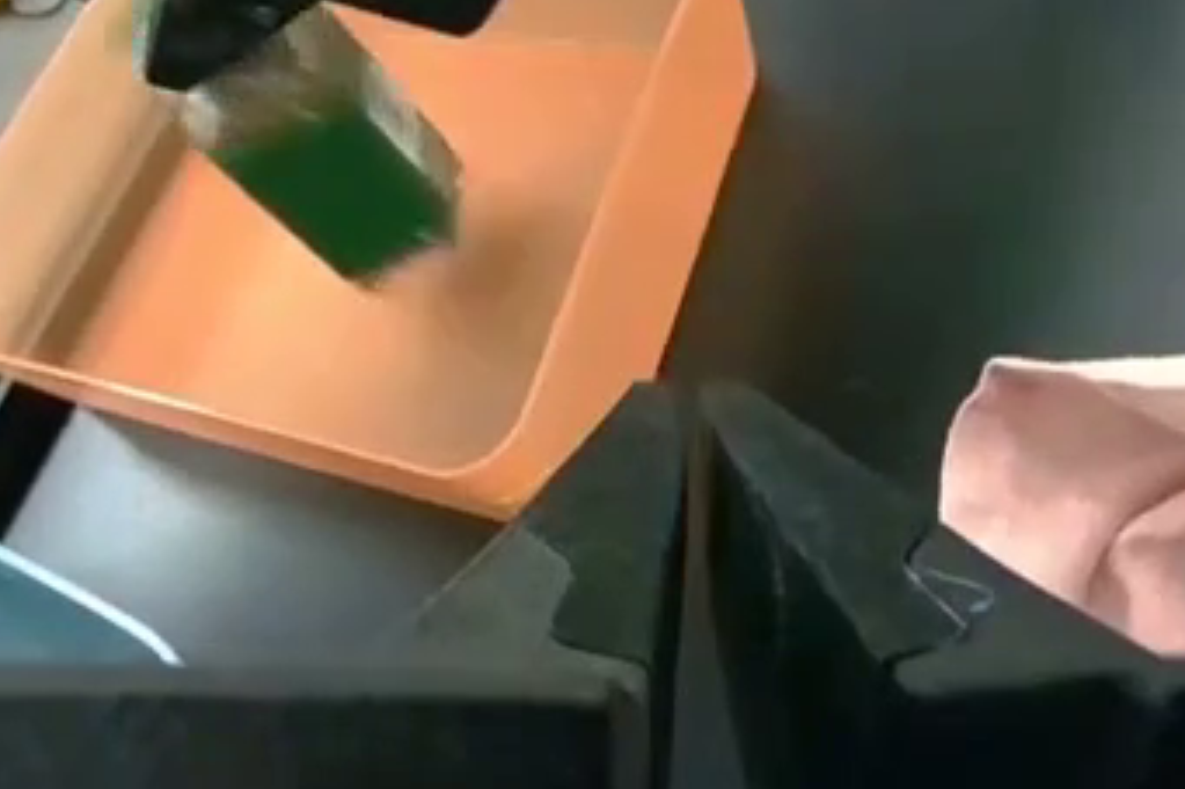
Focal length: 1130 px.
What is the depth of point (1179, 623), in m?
0.221
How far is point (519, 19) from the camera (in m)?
0.411
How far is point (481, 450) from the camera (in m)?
0.333
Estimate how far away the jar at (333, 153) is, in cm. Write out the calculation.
Real size ≈ 4.8 cm
Edges: (269, 212), (398, 95)
Apparent size = √((398 − 269)² + (212 − 95)²) = 174 px
Distance from the camera = focal length × real size ÷ apparent size = 1130 × 4.8 ÷ 174 = 31.2 cm
